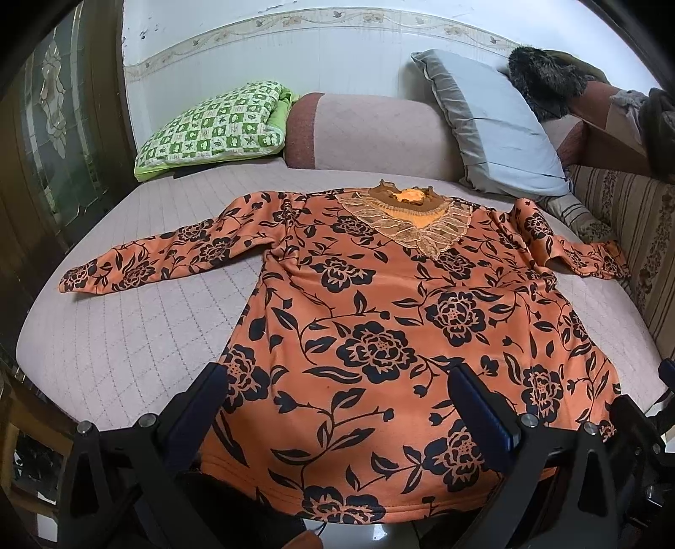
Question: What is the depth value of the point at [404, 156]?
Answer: 59.6 cm

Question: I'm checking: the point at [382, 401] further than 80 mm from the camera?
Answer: Yes

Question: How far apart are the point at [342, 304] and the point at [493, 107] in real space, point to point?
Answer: 64.5 cm

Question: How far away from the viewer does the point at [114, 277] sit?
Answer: 28.8 cm

